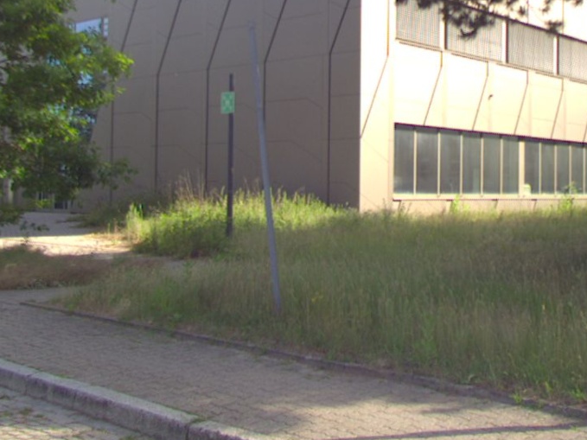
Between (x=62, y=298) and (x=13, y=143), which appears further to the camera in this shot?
(x=13, y=143)

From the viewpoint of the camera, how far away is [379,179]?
80.3 ft

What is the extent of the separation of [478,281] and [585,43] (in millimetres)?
27491

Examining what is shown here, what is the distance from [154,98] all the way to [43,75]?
1778 cm

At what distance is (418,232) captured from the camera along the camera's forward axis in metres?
19.0

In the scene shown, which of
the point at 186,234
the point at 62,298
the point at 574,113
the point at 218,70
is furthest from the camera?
the point at 574,113

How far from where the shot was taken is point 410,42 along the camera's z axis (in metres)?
25.6

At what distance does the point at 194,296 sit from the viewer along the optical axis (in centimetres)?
898

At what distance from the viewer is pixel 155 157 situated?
30.5 metres

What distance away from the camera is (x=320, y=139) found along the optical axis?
2491 centimetres

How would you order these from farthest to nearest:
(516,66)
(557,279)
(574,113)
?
(574,113)
(516,66)
(557,279)

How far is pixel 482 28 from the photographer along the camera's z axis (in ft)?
36.1

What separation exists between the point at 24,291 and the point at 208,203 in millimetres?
11741

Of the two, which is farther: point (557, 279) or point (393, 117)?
point (393, 117)

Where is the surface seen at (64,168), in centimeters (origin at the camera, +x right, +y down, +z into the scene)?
(-371, -84, 1432)

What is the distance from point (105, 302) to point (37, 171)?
19.1 ft

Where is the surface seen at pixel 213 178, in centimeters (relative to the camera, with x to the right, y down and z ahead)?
(-259, -134, 2833)

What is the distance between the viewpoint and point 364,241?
18.1 m

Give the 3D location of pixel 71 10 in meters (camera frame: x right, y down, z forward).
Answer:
(-3.31, -3.06, 12.95)

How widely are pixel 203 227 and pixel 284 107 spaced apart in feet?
27.5

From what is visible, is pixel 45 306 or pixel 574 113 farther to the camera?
pixel 574 113

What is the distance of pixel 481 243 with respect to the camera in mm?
17803

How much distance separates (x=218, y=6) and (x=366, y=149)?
7837mm
